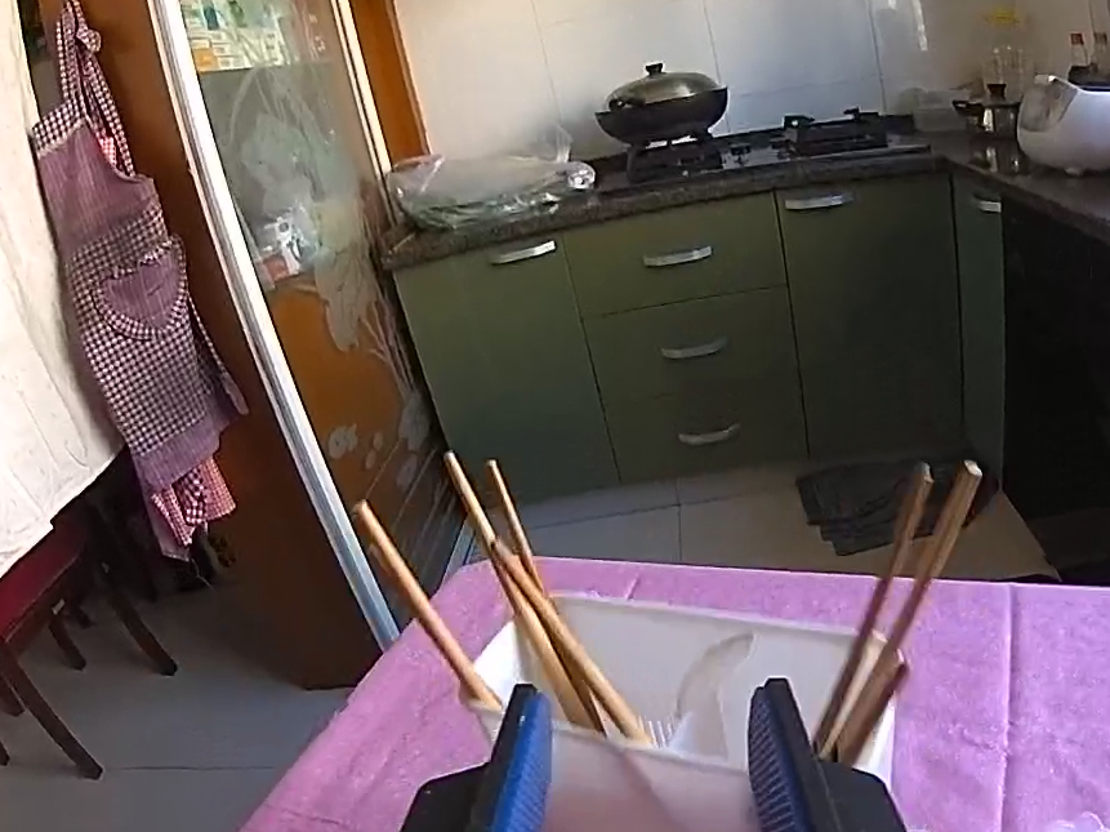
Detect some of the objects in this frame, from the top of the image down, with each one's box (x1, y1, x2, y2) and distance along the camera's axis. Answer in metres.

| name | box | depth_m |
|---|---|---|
| black wok with lid | [597, 63, 728, 146] | 1.620 |
| black frying pan | [596, 88, 728, 146] | 1.660 |
| black gas stove | [594, 110, 928, 192] | 1.697 |

